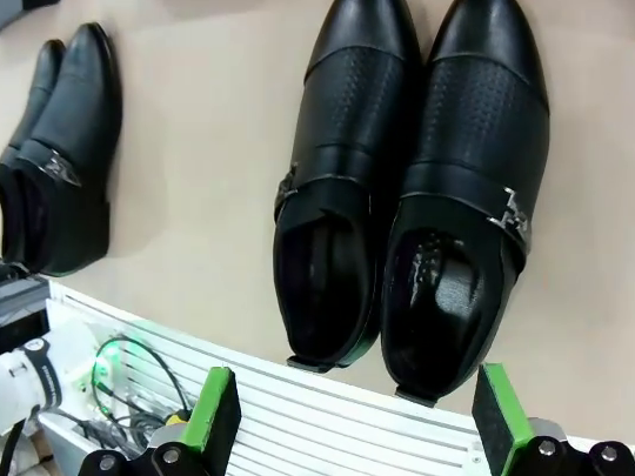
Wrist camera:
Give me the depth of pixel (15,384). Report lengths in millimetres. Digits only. 538
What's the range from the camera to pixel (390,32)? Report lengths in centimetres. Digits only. 24.9
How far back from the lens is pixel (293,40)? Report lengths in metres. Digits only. 0.317
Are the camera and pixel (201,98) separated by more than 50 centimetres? No.
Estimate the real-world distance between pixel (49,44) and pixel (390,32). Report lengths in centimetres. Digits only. 40.2
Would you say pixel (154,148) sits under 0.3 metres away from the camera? No.
